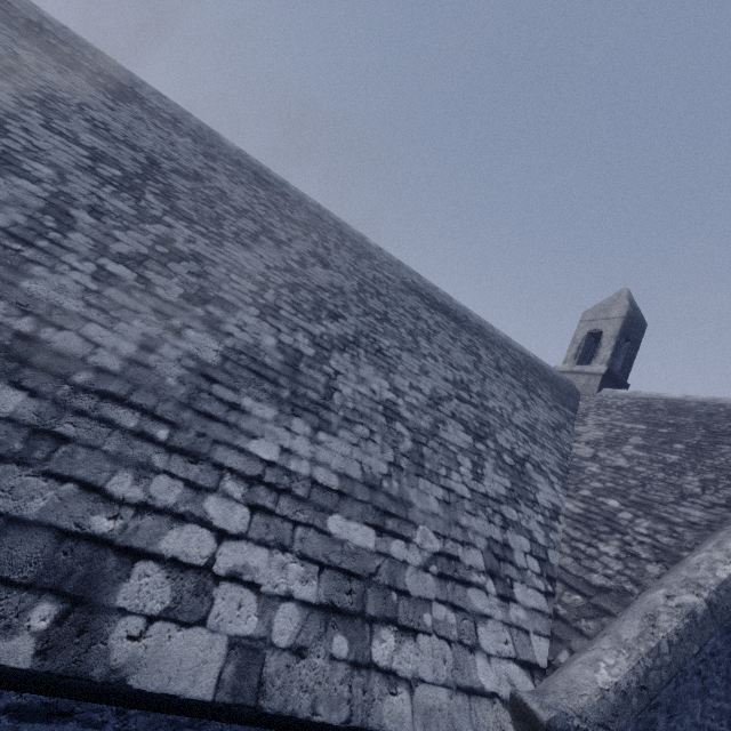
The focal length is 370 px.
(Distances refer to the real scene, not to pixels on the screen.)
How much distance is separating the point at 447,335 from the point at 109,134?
711 cm

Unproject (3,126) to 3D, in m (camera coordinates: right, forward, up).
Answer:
(-4.35, 4.39, 2.88)

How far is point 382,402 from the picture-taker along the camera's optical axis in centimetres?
513

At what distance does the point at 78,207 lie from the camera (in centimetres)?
416

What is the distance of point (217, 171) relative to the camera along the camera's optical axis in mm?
7242

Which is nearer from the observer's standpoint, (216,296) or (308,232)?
(216,296)

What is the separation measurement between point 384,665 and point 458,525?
1878 mm

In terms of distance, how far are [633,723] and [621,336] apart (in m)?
11.4

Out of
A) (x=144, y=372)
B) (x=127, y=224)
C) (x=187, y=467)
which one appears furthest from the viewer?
(x=127, y=224)

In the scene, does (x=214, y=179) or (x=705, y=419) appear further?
(x=705, y=419)

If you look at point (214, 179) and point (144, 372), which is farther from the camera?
point (214, 179)

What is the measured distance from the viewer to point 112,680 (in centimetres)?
198

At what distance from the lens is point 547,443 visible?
763 centimetres

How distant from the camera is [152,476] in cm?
278

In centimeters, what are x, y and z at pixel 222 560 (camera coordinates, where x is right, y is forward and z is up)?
(-106, 270, -144)

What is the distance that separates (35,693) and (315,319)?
4449mm

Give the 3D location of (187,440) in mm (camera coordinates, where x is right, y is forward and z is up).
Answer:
(-1521, 3131, -641)

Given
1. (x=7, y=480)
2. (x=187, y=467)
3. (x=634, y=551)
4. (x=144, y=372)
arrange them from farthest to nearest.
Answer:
1. (x=634, y=551)
2. (x=144, y=372)
3. (x=187, y=467)
4. (x=7, y=480)

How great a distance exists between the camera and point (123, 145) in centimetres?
577

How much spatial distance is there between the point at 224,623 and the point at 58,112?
7084 millimetres

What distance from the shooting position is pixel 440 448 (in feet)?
17.2

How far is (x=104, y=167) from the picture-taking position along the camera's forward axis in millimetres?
5031

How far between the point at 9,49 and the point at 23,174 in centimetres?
389
